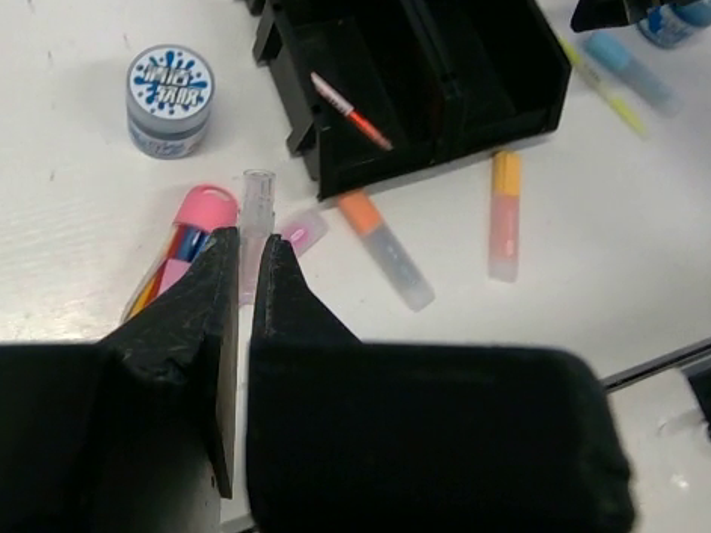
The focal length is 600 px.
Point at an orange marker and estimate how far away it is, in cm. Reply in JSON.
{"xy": [507, 163], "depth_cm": 52.9}
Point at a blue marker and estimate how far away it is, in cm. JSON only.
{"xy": [601, 46], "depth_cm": 60.0}
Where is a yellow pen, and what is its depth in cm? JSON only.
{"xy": [612, 98], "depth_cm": 59.7}
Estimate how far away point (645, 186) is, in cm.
56.8
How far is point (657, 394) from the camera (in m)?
0.489
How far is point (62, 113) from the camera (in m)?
0.475
